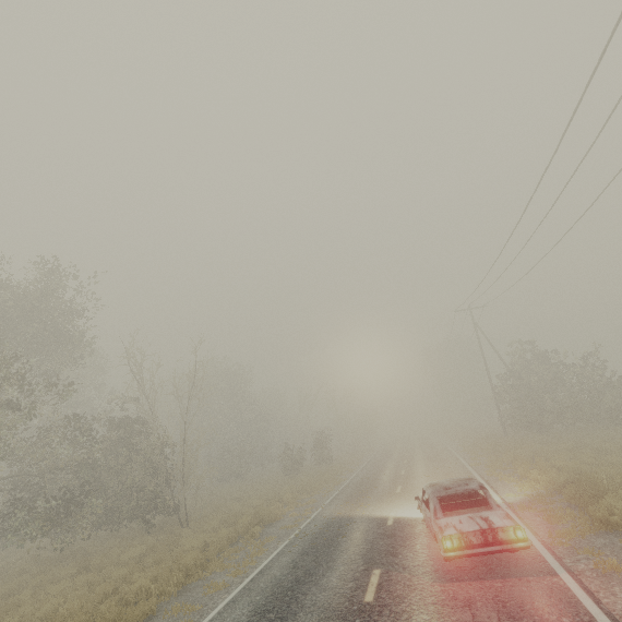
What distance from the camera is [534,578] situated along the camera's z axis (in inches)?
263

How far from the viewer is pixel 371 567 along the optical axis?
819 cm

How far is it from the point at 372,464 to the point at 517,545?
22966 millimetres

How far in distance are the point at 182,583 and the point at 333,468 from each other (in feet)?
62.6

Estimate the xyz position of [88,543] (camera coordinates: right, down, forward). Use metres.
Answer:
(-11.66, 12.26, 17.33)

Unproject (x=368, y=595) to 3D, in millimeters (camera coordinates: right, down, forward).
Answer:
(1140, 5770, 6916)

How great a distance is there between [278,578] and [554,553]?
21.2 ft

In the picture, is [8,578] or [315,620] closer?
[315,620]

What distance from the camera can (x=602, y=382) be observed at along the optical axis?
24.7 metres

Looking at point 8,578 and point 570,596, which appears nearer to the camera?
point 570,596

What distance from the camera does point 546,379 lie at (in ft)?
89.5

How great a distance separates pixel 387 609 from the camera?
6284mm

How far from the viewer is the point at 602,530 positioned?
8.75 m

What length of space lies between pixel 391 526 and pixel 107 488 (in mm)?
15353

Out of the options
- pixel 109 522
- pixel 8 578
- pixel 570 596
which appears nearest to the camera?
pixel 570 596

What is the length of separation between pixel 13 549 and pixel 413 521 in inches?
919

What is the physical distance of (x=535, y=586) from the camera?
6.40 meters

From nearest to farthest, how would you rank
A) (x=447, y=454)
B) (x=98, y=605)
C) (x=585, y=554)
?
(x=585, y=554) < (x=98, y=605) < (x=447, y=454)

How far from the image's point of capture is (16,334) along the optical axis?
628 inches

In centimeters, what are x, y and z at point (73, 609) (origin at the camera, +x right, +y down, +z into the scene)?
(-627, 789, 865)

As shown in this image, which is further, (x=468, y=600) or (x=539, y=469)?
(x=539, y=469)
